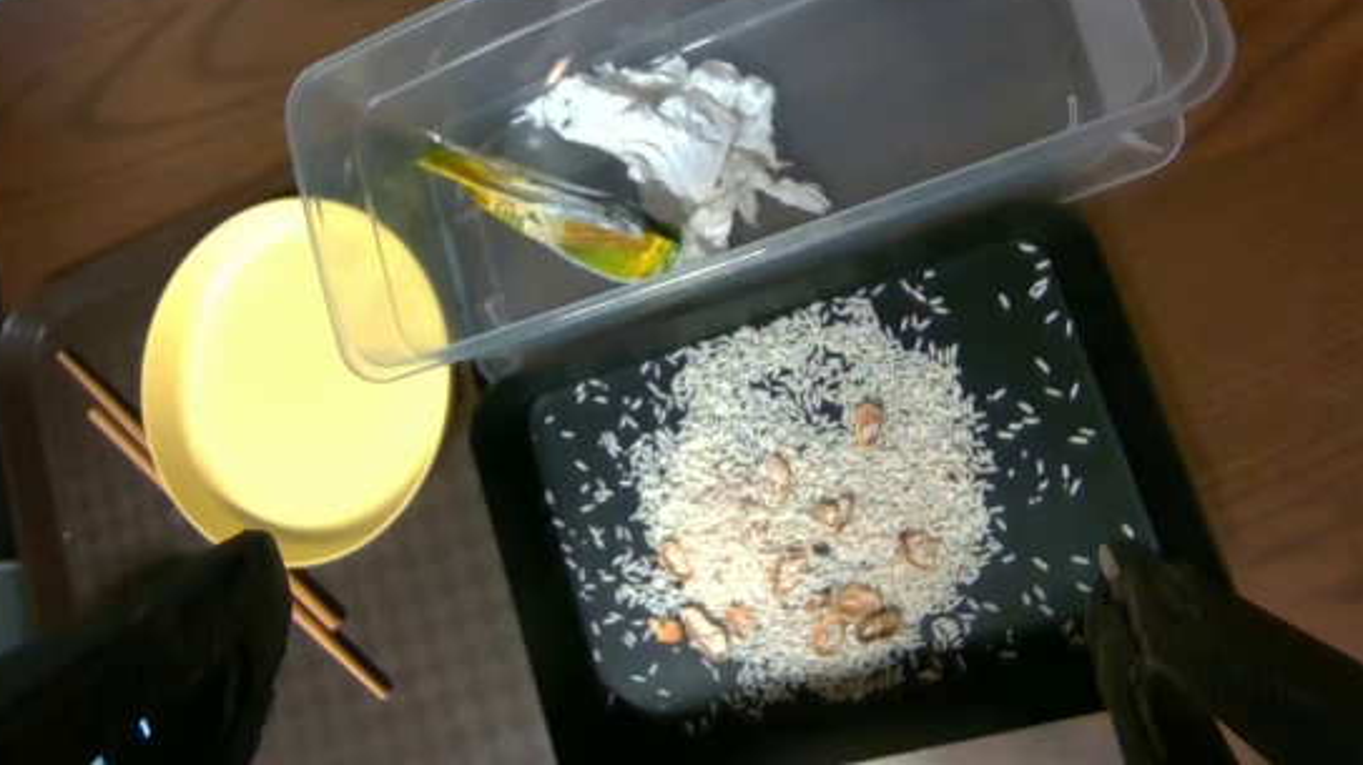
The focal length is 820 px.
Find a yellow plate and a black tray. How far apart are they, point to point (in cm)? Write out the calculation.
Yellow plate: pixel (292, 442), depth ≈ 42.8 cm
Black tray: pixel (1017, 247), depth ≈ 34.4 cm
Offset across the image ≈ 36.0 cm
Depth offset = 42.8 − 34.4 = 8.4 cm
Total distance = √(offset across the image² + depth offset²) = √(36.0² + 8.4²) = 37.0 cm
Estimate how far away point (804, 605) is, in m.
0.354
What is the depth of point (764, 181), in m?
0.356
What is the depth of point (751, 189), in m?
0.358
